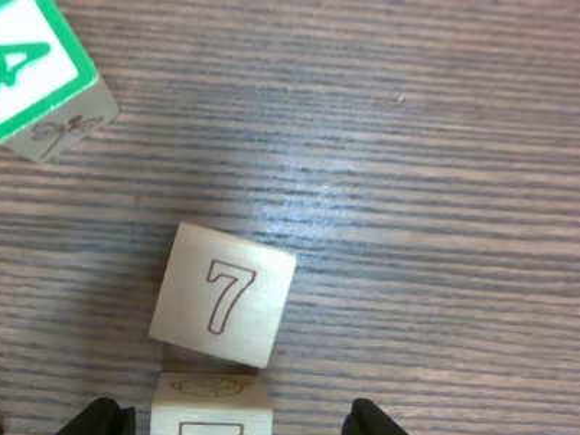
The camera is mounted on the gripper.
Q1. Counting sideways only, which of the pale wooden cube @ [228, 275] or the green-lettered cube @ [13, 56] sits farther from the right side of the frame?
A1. the green-lettered cube

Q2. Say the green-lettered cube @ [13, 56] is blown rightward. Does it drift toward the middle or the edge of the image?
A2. the middle

